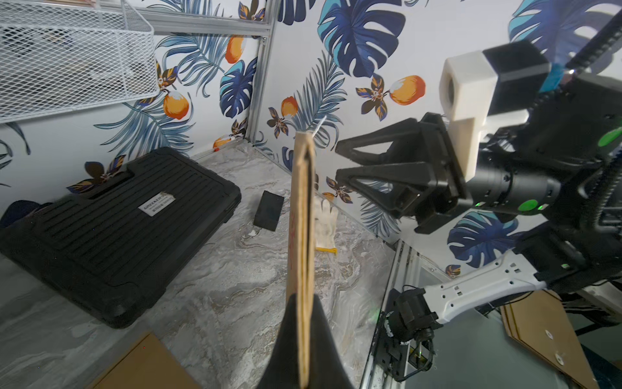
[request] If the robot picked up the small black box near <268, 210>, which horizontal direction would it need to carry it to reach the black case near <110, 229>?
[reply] Left
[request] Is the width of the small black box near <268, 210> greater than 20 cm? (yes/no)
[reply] No
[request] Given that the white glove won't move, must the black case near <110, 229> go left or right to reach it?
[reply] Right
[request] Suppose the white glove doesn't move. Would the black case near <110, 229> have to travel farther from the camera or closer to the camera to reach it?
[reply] Farther
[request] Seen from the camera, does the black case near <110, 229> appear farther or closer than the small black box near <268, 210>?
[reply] Closer
